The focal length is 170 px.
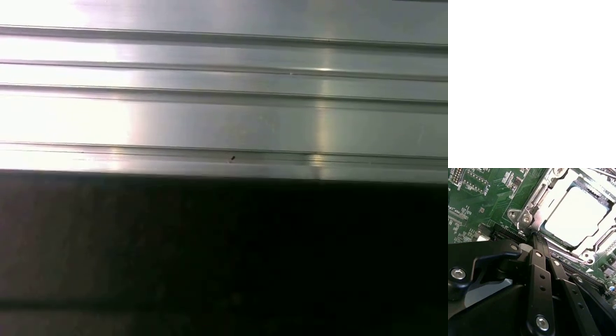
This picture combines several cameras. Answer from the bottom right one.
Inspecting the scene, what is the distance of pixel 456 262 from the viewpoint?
0.253 ft

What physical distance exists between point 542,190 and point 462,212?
0.076 metres

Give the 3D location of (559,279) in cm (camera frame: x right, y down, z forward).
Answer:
(1.8, 1.7, 10.6)

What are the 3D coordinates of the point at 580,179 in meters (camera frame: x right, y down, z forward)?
(0.038, -0.058, 0.132)

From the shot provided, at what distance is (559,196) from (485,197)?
64 mm

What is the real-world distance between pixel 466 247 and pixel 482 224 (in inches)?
2.74

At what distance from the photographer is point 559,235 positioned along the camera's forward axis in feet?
0.503

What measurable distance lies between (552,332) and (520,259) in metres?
0.058

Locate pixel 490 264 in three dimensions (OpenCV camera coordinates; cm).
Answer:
(-2.6, 0.8, 10.0)

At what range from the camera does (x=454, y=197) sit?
14.3cm

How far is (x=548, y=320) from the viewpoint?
6.8 cm

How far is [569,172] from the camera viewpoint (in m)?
0.128

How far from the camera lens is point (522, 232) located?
157 mm

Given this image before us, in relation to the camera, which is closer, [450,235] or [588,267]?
[450,235]

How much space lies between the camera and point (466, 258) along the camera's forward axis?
0.083 meters

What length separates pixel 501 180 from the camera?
0.136 metres

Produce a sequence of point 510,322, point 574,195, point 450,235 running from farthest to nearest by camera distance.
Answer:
point 450,235
point 574,195
point 510,322

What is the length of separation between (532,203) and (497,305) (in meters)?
0.096

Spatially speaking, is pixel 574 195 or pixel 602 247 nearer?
pixel 574 195

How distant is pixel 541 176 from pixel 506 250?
0.072m

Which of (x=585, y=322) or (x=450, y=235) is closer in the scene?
(x=585, y=322)

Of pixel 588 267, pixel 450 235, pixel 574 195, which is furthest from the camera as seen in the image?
pixel 588 267

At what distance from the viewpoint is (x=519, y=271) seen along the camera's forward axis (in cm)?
11.1
